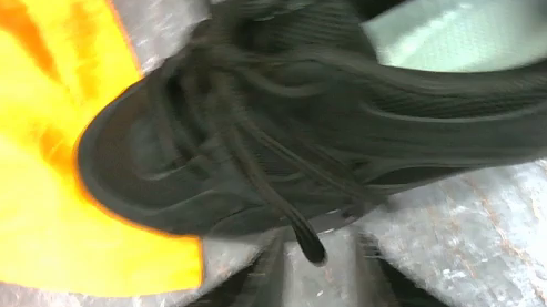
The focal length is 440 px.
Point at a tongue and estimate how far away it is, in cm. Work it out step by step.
Location: (326, 23)
Opposite edges: (255, 22), (361, 29)
Size in the image = sqrt((361 - 255)^2 + (29 - 22)^2) = 106 px
Physical size ≈ 3.1 cm
Distance = focal length * physical size / size in the image = 440 * 3.1 / 106 = 12.9 cm
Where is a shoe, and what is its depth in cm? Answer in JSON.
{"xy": [423, 49], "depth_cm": 17.3}
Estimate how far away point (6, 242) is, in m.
0.295
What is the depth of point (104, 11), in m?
0.281
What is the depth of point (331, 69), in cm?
11.6
